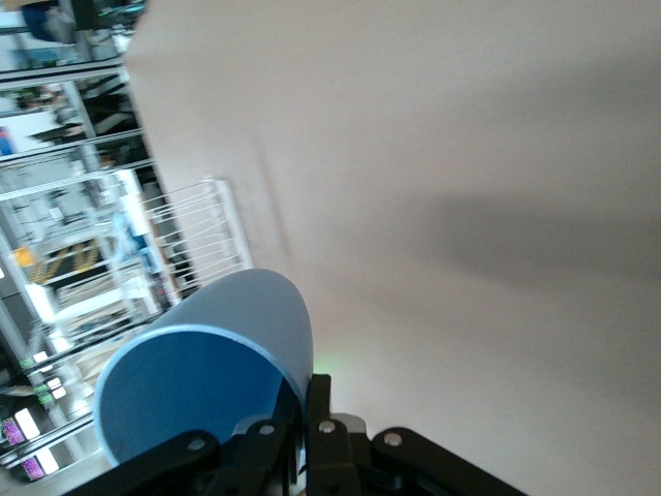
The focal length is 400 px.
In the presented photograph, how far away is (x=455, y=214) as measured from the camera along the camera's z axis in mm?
372

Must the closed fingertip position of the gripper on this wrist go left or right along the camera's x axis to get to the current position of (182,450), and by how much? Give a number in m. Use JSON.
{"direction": "left", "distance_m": 0.029}

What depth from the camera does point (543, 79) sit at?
0.871ft

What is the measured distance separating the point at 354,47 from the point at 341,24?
0.030 m

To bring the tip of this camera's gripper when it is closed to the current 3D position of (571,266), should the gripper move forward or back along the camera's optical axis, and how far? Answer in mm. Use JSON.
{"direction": "forward", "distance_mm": 132}

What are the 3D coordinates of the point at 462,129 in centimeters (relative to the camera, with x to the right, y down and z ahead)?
(10.8, -10.1, 33.4)

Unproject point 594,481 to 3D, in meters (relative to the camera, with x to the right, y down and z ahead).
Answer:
(0.228, 0.202, 0.346)

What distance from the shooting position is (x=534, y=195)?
301 millimetres

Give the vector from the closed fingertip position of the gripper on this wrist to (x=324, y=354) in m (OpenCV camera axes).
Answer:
(-0.005, 0.144, 0.609)

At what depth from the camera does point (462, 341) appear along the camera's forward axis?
16.86 inches

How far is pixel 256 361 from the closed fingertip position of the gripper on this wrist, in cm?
7.0

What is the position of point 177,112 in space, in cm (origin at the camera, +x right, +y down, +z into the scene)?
(-40.4, -35.6, 103.0)

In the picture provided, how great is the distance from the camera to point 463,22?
29.8 cm

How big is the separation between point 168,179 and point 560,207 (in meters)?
1.379

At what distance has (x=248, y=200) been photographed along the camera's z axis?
0.827 meters

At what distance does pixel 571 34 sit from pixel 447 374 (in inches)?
14.18

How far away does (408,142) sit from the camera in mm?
391

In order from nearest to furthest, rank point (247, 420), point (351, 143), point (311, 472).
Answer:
point (311, 472) < point (247, 420) < point (351, 143)

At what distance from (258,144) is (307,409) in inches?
24.13

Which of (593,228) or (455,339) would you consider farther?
(455,339)

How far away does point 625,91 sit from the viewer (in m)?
0.231

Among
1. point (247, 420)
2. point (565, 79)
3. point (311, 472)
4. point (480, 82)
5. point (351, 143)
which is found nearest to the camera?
point (311, 472)

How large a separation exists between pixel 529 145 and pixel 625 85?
6.8 centimetres

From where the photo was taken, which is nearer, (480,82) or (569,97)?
(569,97)

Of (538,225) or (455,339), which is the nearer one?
(538,225)

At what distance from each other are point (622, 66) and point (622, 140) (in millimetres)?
42

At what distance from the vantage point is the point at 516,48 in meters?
0.273
